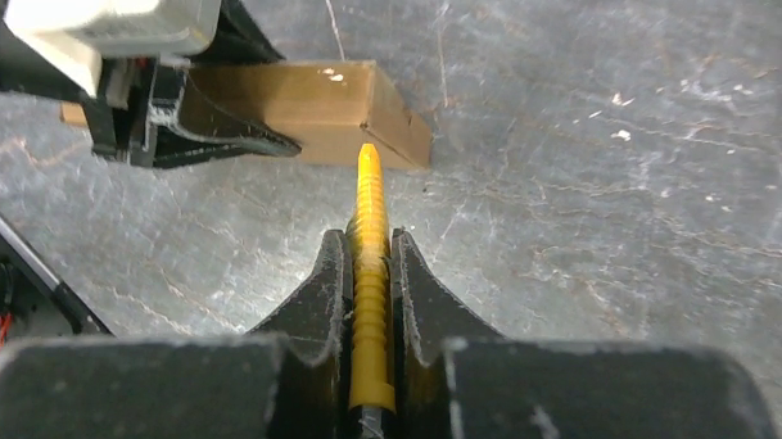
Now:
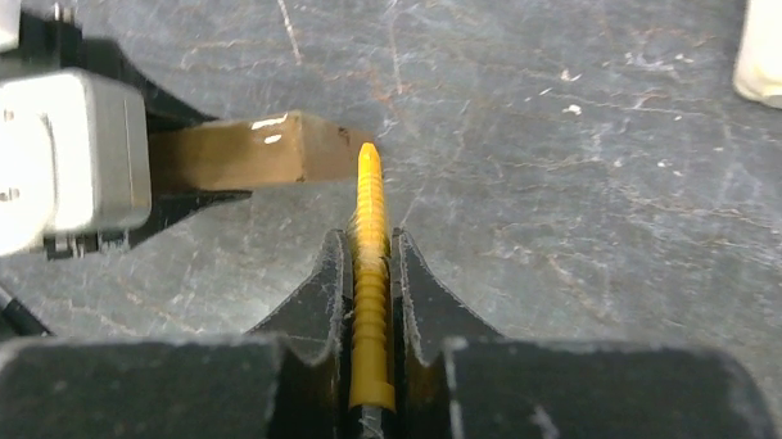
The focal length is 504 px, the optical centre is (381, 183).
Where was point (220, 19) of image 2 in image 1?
[265, 17]
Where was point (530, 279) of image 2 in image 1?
[567, 303]
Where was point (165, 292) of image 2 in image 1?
[205, 287]
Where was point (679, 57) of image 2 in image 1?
[738, 87]
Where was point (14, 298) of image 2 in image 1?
[62, 281]
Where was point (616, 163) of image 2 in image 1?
[663, 194]
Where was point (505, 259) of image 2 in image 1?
[543, 282]
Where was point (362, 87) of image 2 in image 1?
[407, 97]
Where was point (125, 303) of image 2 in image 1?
[167, 295]
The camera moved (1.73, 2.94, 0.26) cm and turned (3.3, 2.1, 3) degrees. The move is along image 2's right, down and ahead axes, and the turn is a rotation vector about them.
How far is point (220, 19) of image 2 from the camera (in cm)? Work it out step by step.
Match in image 1: (265, 17)
Lens distortion: small
Without the rotation = (265, 17) rotated by (-3.3, -2.1, -3) degrees = (240, 54)
Disparity in y = 54 - 19 = 35 px
Pixels from centre = 54 - 183 = -129 px
Depth = (focal length * move down - pixels from centre * move ahead) / disparity = (504 * 2.94 - (-129) * 0.26) / 35 = (1481.76 - (-33.54)) / 35 = 1515.3 / 35 = 43.3 cm
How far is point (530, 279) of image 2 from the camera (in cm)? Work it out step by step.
Match in image 1: (567, 303)
Lens distortion: small
Without the rotation = (567, 303) rotated by (-3.3, -2.1, -3) degrees = (556, 323)
Disparity in y = 323 - 279 = 44 px
Pixels from centre = 323 - 183 = 140 px
Depth = (focal length * move down - pixels from centre * move ahead) / disparity = (504 * 2.94 - 140 * 0.26) / 44 = (1481.76 - 36.4) / 44 = 1445.36 / 44 = 32.8 cm
